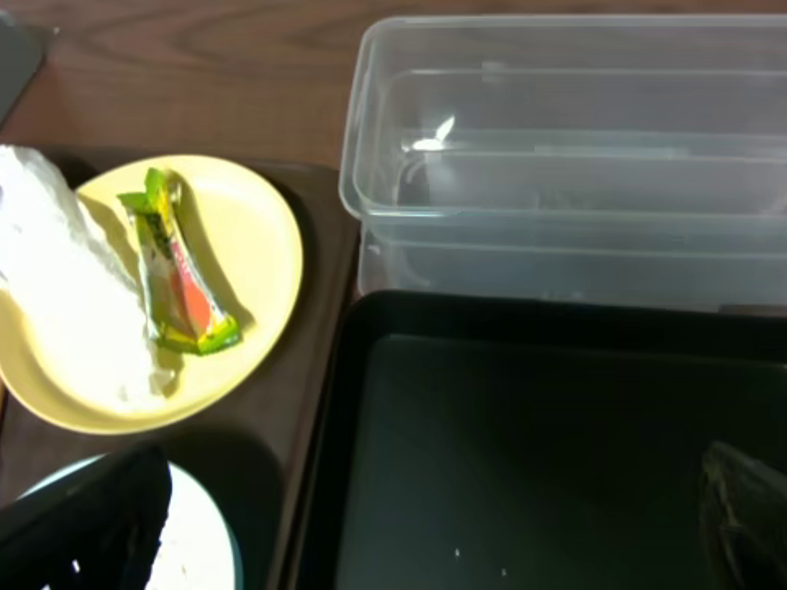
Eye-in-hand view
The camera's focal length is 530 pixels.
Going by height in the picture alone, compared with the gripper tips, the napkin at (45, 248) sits higher.
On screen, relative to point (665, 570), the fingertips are higher.
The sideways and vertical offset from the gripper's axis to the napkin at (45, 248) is 0.232 metres left and 0.037 metres down.
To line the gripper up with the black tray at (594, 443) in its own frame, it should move 0.090 metres right and 0.121 metres down.
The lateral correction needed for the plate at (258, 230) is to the left.
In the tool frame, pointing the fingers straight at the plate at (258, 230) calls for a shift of 0.110 metres left and 0.036 metres down.
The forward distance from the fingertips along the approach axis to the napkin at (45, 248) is 0.228 metres.
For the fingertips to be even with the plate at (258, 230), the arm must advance 0.259 metres.
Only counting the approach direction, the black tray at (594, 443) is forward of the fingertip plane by 0.155 metres.
